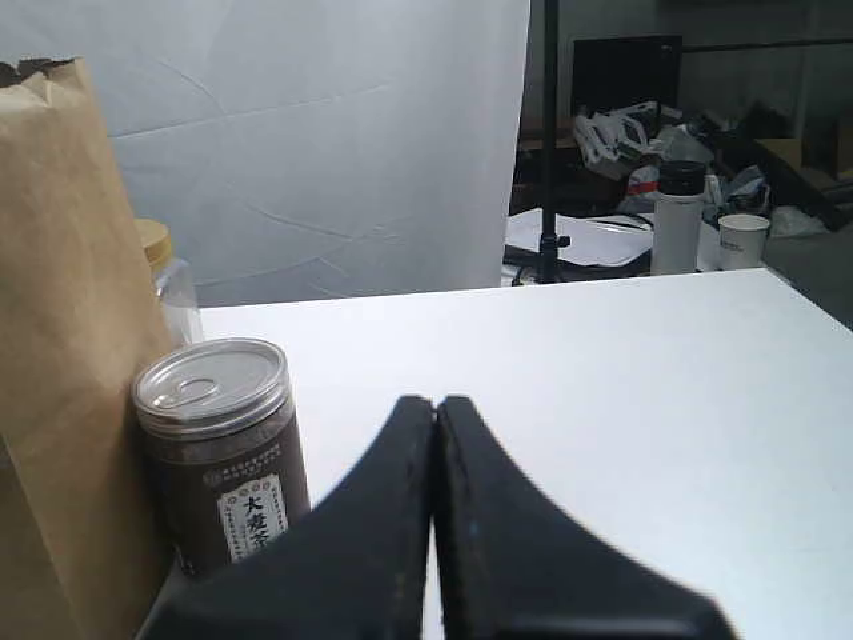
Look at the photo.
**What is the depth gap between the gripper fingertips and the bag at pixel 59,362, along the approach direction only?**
Around 139 millimetres.

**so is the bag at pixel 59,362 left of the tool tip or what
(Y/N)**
Y.

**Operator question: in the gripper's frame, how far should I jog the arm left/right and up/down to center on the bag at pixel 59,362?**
Left by 146 millimetres, then down by 45 millimetres.

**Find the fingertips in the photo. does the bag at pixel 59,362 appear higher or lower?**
Higher.

